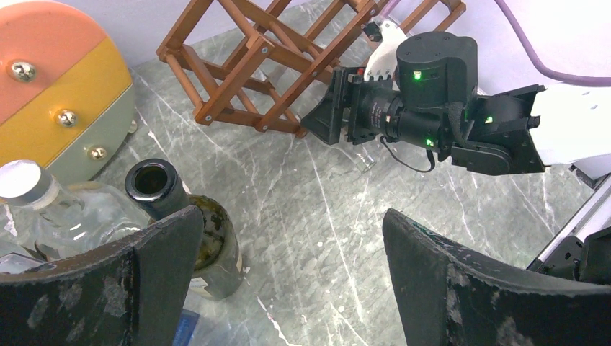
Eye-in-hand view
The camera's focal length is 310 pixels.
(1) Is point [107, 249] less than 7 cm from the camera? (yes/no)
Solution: No.
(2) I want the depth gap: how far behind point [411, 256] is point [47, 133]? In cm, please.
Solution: 25.5
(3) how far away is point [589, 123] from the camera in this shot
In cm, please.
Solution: 24.9
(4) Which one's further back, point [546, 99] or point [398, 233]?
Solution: point [546, 99]
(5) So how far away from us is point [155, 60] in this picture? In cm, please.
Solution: 60.4
